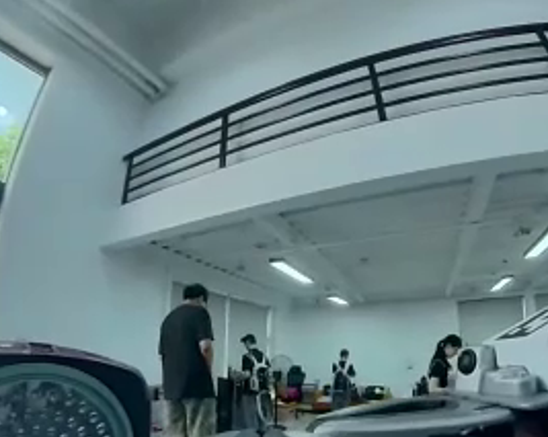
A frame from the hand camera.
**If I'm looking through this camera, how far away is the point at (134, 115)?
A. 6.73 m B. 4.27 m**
B.

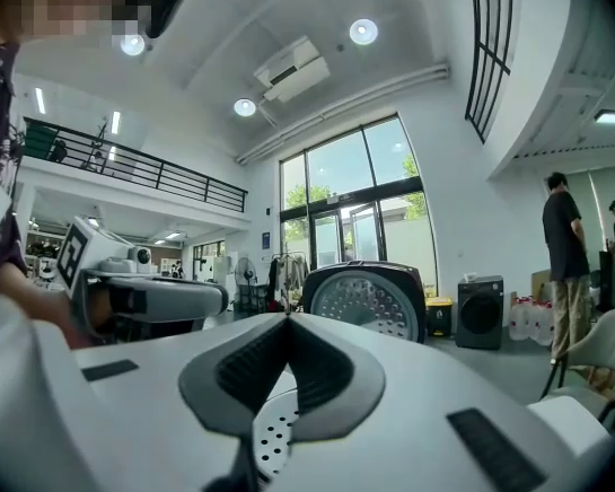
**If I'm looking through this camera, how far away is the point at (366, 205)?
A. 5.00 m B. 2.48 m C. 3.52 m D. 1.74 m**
C.

